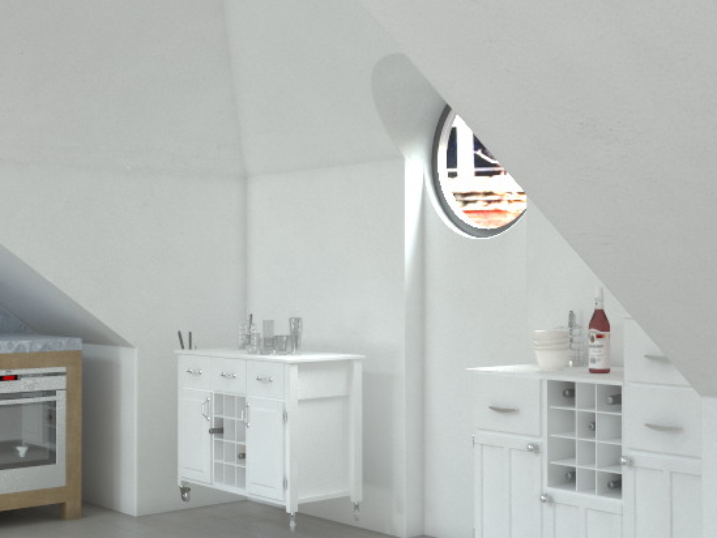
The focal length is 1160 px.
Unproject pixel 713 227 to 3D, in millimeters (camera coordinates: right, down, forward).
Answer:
(859, -99, 2768)

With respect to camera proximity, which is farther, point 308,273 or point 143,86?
point 308,273

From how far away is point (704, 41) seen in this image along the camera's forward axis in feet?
7.39

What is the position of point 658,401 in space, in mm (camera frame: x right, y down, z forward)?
(1024, 452, 3913)

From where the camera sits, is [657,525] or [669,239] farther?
[657,525]

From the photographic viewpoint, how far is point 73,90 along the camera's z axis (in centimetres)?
572

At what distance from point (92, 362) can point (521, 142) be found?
4.37 metres

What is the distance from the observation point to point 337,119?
576cm

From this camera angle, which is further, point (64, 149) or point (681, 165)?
point (64, 149)

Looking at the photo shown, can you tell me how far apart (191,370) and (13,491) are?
1107 mm

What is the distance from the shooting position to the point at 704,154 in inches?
100

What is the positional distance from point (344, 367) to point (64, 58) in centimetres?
198

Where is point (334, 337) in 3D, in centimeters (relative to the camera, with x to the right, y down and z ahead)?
(-12, 36, 613)

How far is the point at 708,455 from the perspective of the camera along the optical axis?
354 centimetres

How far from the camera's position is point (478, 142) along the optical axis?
42579 millimetres

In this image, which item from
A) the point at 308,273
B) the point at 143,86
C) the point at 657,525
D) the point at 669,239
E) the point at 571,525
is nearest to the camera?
the point at 669,239

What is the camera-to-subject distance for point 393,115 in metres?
5.60

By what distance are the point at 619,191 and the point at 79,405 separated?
13.6 feet

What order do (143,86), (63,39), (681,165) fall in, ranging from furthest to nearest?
(143,86) > (63,39) > (681,165)

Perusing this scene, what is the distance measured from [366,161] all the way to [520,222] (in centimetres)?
100

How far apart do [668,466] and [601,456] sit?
0.33m

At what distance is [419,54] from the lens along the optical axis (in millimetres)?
2754

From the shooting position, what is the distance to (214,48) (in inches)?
227
